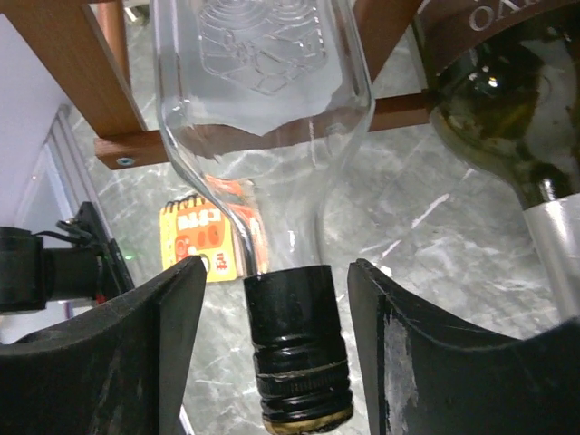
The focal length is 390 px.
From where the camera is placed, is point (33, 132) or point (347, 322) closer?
point (347, 322)

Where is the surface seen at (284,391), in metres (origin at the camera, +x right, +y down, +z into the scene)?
(-0.002, 0.049, 0.110)

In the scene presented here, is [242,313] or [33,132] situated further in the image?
[33,132]

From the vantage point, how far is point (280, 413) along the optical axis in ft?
0.361

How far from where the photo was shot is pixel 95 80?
0.447 feet

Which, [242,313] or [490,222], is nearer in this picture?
[490,222]

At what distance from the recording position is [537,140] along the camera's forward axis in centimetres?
12.9

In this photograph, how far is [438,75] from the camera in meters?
0.145

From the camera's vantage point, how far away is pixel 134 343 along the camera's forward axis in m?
0.083

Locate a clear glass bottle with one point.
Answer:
[263,91]

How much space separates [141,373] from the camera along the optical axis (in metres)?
0.087

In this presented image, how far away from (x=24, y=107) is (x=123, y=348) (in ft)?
2.171

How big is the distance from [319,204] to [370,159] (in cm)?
16.0

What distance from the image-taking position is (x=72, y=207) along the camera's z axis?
573 mm

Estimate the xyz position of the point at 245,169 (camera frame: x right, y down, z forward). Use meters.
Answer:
(-0.013, -0.014, 0.114)

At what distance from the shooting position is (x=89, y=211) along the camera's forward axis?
0.524 m

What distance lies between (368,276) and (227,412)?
0.956 ft
